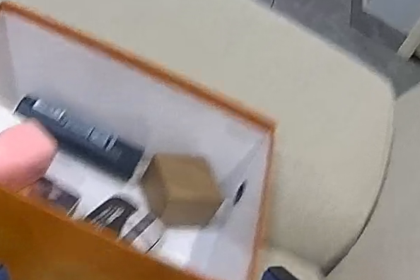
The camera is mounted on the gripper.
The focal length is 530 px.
How much is the distance from the pink bottle near (18, 154) to the orange box near (32, 239)?
3.4 inches.

Range to the dark blue bottle near (78, 136)?
19.7 inches.

what depth is the pink bottle near (18, 154) at
16.2 inches.

open gripper how much for the brown cube near (180, 193)?
2.9 inches.

Let me know the depth of the brown cube near (180, 193).
18.4 inches.

